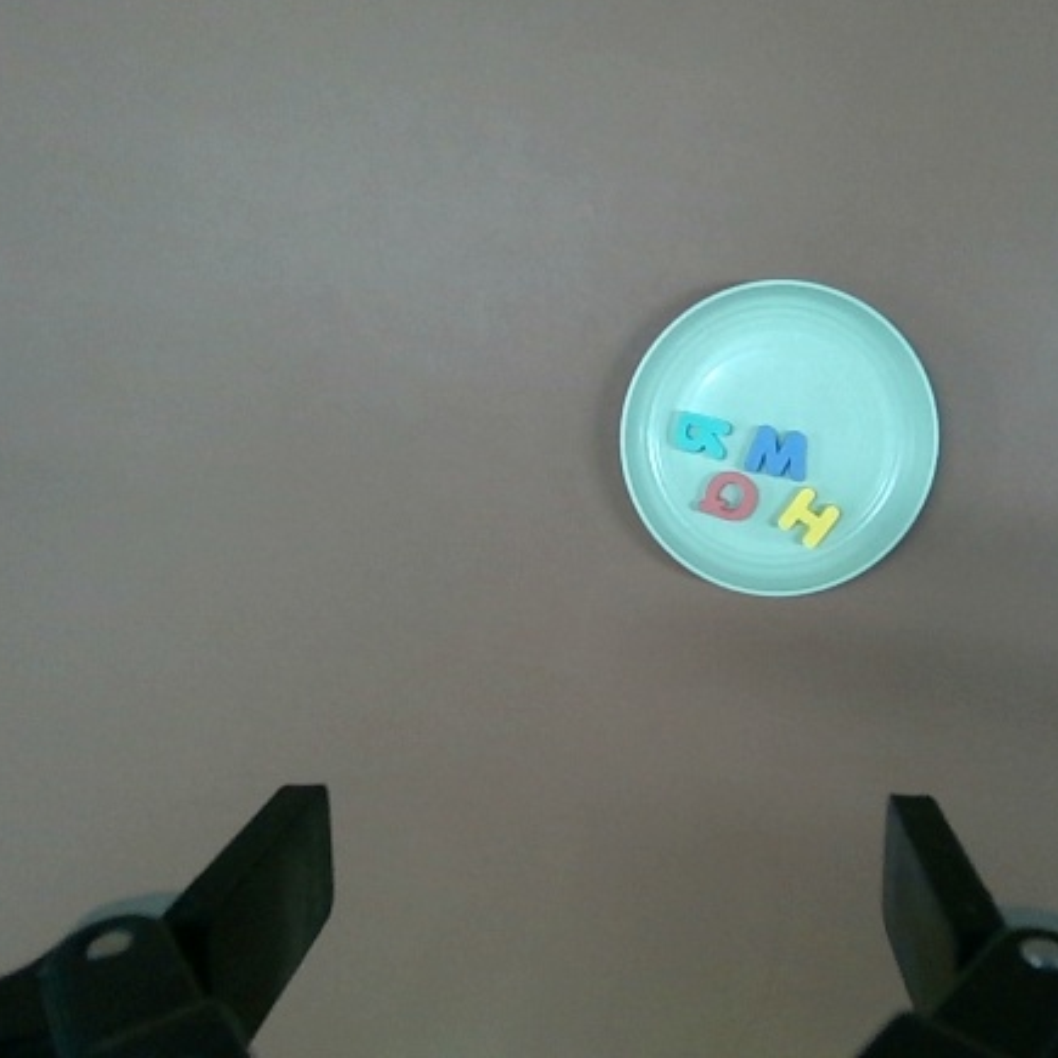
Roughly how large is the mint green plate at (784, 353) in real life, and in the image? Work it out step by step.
Physical size ≈ 19.9 cm
Opposite edges: (621, 437), (937, 437)
Size in pixels = 937 - 621 = 316 px
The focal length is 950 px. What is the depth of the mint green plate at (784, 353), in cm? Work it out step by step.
Distance = focal length × physical size / size in pixels = 950 × 19.9 / 316 = 59.8 cm
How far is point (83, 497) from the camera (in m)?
0.630
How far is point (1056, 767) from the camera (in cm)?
64.4
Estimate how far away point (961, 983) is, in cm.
10.3
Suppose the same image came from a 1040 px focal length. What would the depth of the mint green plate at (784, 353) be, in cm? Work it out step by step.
Distance = focal length × physical size / size in pixels = 1040 × 19.9 / 316 = 65.5 cm
